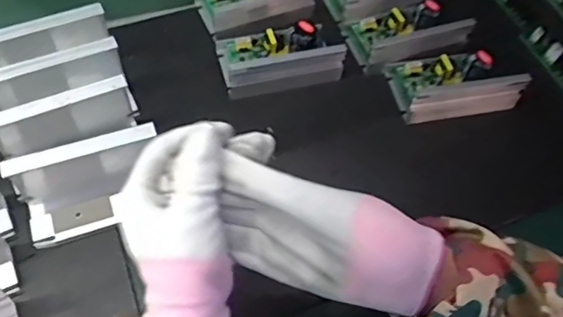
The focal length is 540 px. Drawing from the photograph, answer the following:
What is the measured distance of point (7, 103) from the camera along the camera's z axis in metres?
0.559

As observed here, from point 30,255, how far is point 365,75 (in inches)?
15.45

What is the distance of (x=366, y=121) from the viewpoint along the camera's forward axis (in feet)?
2.002

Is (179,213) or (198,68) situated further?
(198,68)

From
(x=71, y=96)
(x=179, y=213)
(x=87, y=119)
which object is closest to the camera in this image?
(x=179, y=213)

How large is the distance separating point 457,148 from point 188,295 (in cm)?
38.1

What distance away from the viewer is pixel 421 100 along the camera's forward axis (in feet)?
1.901

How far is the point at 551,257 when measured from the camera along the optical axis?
38.8 centimetres

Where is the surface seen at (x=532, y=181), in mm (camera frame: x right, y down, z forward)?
(270, 25, 580)

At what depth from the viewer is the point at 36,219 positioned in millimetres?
498

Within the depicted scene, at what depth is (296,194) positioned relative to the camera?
0.330 metres

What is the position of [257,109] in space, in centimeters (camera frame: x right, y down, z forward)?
(-2.6, -5.3, 57.7)

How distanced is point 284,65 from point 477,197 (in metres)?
0.253

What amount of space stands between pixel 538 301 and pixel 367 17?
0.394 m

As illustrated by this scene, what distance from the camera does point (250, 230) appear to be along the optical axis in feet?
1.163

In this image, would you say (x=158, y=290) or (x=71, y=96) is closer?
(x=158, y=290)

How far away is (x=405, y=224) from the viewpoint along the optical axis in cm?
33.8

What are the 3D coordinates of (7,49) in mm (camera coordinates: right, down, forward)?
(-305, -121, 596)

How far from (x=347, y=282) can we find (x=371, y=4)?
385mm

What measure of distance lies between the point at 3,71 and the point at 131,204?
0.906 ft

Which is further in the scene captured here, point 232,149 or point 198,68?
point 198,68

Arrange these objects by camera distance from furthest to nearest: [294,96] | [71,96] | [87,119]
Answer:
[294,96], [87,119], [71,96]

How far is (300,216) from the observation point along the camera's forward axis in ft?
1.081
